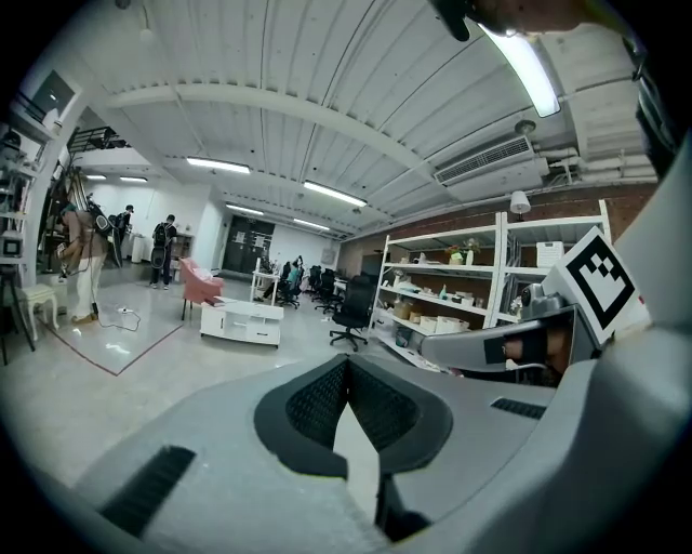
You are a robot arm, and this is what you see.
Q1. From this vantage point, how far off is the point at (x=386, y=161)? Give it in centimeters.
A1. Close to 218.3 centimeters.

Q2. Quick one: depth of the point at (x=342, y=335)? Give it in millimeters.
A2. Roughly 2523 millimeters from the viewpoint.

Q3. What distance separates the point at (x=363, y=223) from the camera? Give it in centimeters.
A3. It's roughly 532.3 centimeters from the lens.

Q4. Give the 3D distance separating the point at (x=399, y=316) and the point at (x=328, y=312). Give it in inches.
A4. Close to 96.1 inches.

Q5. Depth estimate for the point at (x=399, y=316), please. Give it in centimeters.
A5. I'd say 238.8 centimeters.

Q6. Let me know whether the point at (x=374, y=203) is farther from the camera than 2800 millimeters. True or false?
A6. true

